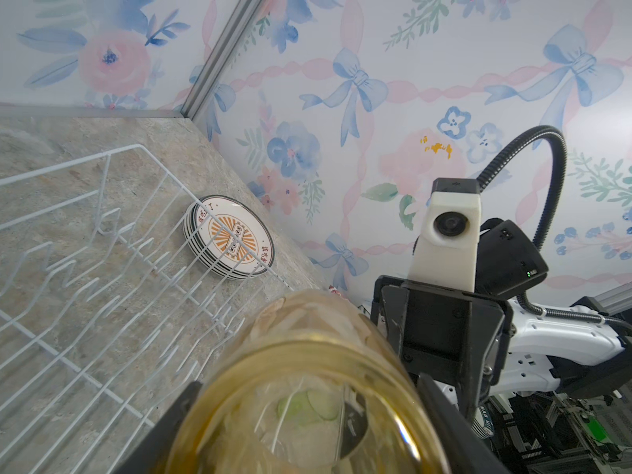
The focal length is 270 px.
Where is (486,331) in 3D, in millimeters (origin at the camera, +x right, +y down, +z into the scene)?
(111, 58, 181)

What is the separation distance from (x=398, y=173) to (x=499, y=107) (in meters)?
0.221

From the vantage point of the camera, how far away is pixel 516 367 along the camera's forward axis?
419 millimetres

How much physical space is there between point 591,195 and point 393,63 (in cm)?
48.2

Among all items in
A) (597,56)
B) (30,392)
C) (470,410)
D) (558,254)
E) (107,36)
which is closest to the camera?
(470,410)

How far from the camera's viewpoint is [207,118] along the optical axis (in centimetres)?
74.2

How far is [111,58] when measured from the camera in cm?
45.9

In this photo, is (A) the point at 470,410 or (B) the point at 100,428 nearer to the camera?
(A) the point at 470,410

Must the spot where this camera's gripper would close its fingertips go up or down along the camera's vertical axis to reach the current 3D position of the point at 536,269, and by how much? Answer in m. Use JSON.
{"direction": "up", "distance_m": 0.026}

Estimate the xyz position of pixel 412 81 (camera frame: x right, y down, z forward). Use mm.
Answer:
(206, -312, 594)

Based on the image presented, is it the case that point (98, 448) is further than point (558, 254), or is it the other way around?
point (558, 254)

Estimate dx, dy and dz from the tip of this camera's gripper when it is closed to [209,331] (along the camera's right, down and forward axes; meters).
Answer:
(-0.160, 0.085, 0.307)

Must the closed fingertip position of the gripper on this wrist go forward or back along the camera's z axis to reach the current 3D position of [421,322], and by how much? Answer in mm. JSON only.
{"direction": "forward", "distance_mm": 119}

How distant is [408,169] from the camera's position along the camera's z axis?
0.653 meters

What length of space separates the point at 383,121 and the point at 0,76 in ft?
2.165

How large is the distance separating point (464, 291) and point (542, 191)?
0.551 metres

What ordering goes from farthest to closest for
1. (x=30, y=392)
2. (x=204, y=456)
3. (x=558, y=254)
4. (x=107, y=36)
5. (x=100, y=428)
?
(x=558, y=254) → (x=107, y=36) → (x=100, y=428) → (x=30, y=392) → (x=204, y=456)

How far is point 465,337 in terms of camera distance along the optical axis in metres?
0.184

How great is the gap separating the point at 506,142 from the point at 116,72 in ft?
2.584

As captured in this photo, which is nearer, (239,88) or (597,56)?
(597,56)

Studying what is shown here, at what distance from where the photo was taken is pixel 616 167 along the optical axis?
55.7cm

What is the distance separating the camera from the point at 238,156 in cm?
75.7

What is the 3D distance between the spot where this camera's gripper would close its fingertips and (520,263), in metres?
0.244

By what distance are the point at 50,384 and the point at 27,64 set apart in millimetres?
421

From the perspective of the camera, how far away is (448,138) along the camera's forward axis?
2.003ft

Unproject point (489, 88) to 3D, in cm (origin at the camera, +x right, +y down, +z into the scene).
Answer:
(34.6, -27.7, 56.2)

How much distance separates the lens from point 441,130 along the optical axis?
60.9 cm
